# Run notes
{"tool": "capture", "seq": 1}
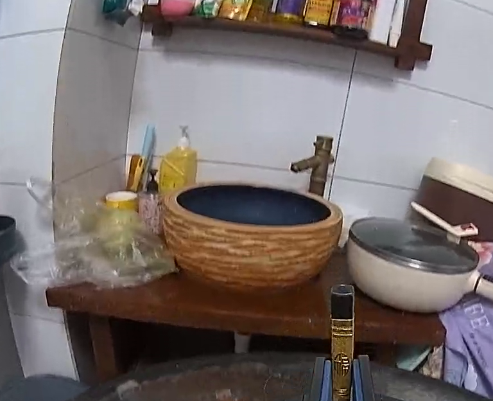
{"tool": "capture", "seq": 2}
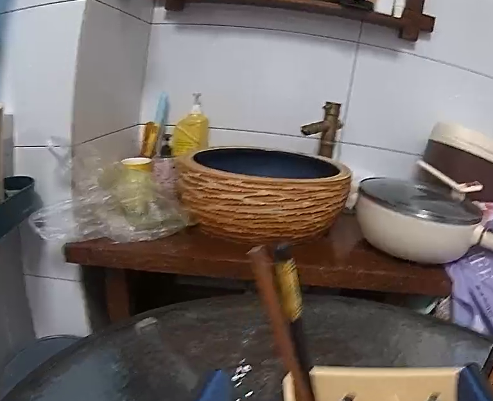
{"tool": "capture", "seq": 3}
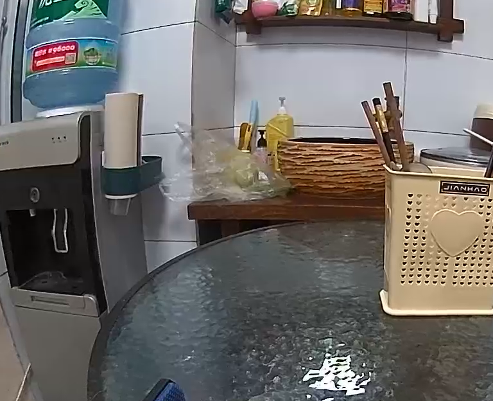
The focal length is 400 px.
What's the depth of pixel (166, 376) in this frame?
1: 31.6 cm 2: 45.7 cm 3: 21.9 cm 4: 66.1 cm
1
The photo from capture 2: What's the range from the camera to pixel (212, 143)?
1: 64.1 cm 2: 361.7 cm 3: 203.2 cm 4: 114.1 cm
4
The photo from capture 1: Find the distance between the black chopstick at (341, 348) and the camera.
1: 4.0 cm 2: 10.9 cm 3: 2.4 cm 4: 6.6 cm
2
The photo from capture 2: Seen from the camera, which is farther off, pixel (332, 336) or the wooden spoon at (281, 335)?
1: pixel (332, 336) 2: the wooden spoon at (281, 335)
1
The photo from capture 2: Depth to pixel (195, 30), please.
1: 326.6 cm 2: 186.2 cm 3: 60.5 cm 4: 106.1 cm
4
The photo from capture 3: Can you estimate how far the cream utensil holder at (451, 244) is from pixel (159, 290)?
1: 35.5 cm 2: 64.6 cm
1
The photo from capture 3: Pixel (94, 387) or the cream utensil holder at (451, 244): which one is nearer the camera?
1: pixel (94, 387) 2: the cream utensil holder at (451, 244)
1
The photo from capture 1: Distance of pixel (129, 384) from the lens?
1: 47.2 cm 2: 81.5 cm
1
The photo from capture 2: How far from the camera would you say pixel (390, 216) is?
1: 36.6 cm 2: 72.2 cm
2
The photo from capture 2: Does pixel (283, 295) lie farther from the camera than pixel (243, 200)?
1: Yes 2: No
2
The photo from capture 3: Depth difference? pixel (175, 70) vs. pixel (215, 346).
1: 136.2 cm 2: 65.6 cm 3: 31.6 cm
2
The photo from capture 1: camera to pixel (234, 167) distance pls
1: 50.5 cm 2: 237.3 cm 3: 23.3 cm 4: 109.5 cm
4
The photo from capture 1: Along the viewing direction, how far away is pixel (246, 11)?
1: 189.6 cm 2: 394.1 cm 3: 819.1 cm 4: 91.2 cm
4
